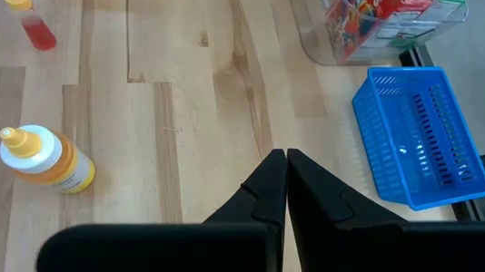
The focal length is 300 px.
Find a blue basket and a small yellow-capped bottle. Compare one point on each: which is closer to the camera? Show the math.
Blue basket: at (430, 175), depth ≈ 36.2 cm
Small yellow-capped bottle: at (48, 161), depth ≈ 17.8 cm
Depths: 17.8 < 36.2
Closer: small yellow-capped bottle
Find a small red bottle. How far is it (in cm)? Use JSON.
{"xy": [40, 34], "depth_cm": 27.2}
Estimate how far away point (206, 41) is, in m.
0.34
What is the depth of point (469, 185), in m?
0.33
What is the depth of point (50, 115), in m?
0.27
